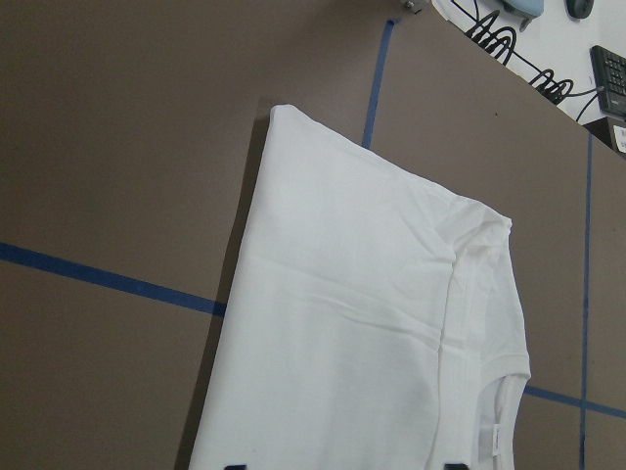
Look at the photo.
Say which is nearer to the lens: pixel (201,348) or pixel (338,208).
Pixel (201,348)

please estimate depth for pixel (300,343)
Roughly 36.9 cm

which is nearer, pixel (184,187) or pixel (440,258)
Pixel (184,187)

farther from camera: pixel (344,161) than pixel (7,56)?
Yes

Compute the norm of the vector from pixel (338,208) to pixel (7,56).
Roughly 26.9 cm

